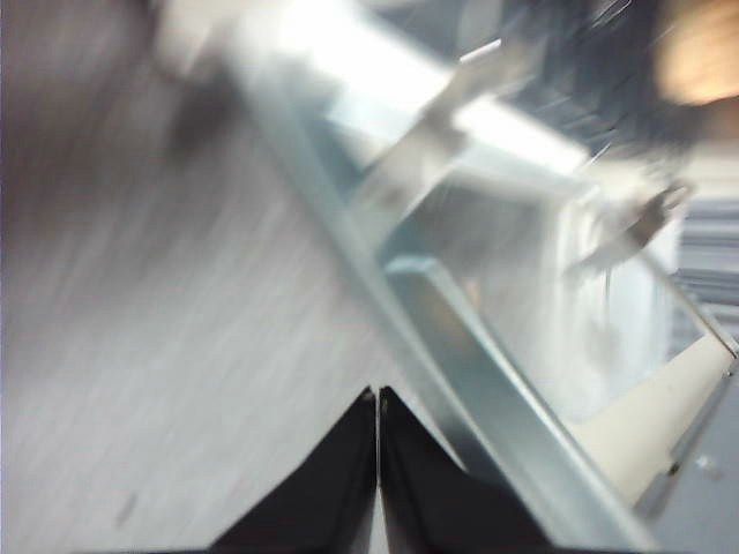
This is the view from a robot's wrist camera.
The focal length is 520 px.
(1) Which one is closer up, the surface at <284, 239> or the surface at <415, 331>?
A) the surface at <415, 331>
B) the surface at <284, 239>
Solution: A
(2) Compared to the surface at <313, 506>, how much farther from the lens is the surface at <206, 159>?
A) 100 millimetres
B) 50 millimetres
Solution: A
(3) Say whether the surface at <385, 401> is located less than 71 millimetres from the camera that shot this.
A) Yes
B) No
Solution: B
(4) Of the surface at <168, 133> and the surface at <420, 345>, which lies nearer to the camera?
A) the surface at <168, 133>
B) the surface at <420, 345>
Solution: B
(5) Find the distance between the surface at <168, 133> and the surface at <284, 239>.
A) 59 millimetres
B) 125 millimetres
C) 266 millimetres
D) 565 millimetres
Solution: A
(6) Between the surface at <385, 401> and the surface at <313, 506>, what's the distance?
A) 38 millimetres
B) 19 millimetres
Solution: A
